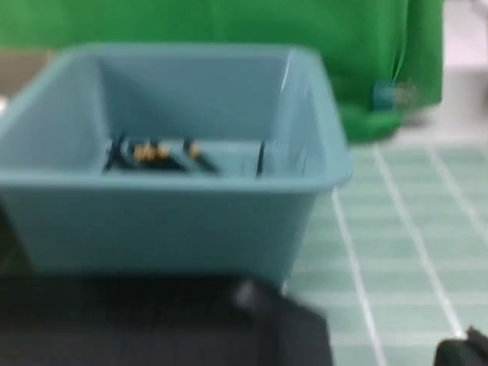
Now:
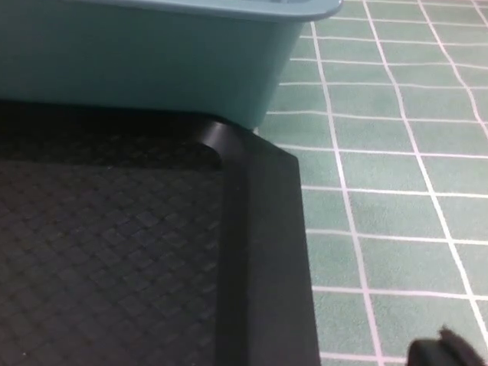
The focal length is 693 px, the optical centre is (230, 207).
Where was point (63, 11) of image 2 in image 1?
[104, 196]
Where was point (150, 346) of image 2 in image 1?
out of view
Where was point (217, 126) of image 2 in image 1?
[247, 288]
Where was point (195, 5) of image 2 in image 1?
[220, 189]
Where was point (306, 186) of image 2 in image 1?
[337, 341]
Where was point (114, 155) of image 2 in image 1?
[153, 321]
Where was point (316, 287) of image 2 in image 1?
out of view
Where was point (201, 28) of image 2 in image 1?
[228, 202]
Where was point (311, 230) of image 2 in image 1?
out of view
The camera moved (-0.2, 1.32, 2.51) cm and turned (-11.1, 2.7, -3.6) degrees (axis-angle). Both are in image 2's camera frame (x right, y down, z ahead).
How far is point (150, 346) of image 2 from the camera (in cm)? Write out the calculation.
Match in image 1: out of view, so can't triangulate
Depth ≈ 28.5 cm
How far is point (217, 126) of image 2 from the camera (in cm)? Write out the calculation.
Match in image 1: (247, 288)
Lens distortion: small
Without the rotation = (247, 288) rotated by (11.1, -2.7, 3.6) degrees = (213, 153)
Parallax in y = 153 - 126 = 27 px
Pixels from centre = 153 - 207 = -54 px
Depth = (focal length · move down - pixels from centre · move ahead) / parallax = (693 · 1.32 - (-54) · 2.51) / 27 = (914.76 - (-135.54)) / 27 = 1050.3 / 27 = 38.9 cm
